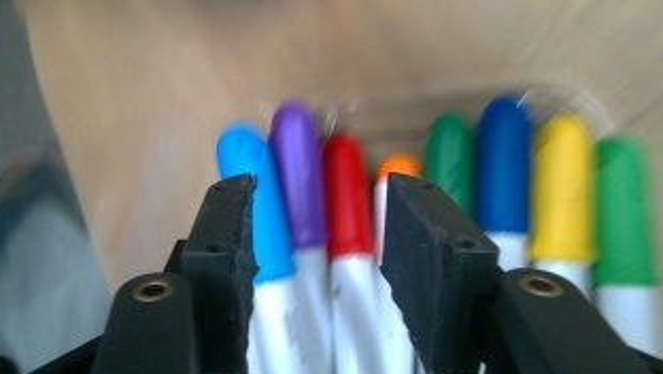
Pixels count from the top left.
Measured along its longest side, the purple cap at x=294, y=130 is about 0.05 m.
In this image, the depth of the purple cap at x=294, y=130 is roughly 0.15 m.
